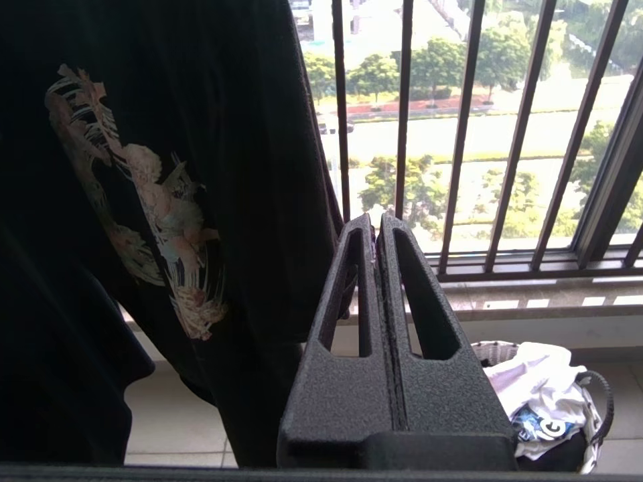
> Given 50 centimeters, is the spot at (570, 191) nearer the camera than that? Yes or no?
No.
> How far would I have to move to get from the spot at (439, 89) to the spot at (408, 96) in a straight line, in cm?
Approximately 6.7 centimeters.
> Compute the depth difference, the spot at (618, 450) minus the spot at (570, 41). [cm]
Approximately 28.6 centimeters.
